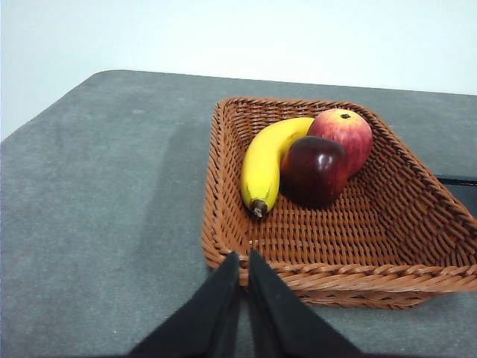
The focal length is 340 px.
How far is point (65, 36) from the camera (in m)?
0.66
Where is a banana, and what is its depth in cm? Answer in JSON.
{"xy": [264, 160], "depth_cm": 32.5}
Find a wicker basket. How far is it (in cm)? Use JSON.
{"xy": [418, 217], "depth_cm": 28.1}
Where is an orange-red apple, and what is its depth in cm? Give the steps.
Position in the image: (345, 134)
Endpoints: (323, 111), (365, 160)
Span in the image = √((365 - 323)² + (160 - 111)²) = 65 px
Physical span ≈ 6.9 cm
Depth = focal length × physical span / span in the image = 340 × 6.9 / 65 = 36.1 cm
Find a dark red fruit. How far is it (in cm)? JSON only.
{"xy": [314, 169], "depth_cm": 30.4}
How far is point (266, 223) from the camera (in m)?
0.31
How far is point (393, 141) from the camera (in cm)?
34.8
